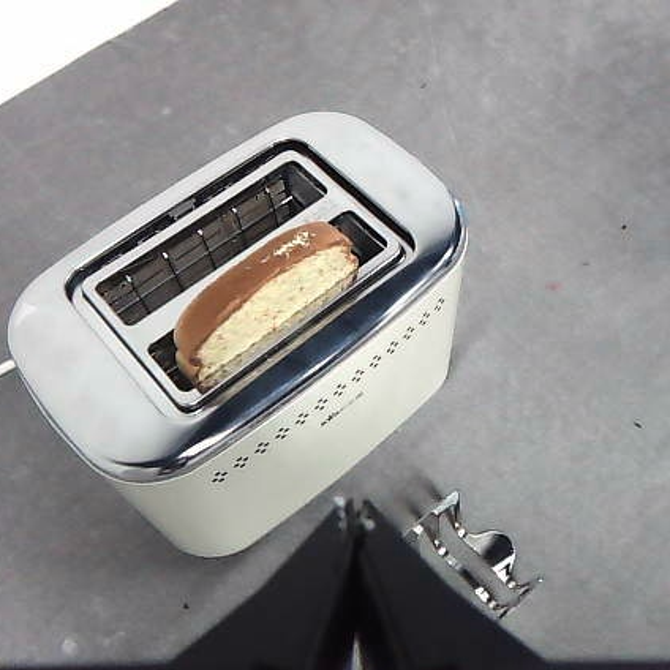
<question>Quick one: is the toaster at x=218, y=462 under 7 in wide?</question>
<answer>No.</answer>
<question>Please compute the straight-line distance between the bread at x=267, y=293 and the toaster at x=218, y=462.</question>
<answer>3.6 in.</answer>
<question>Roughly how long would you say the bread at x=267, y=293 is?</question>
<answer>4.0 in.</answer>
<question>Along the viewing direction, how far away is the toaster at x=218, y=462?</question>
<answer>14.4 in.</answer>
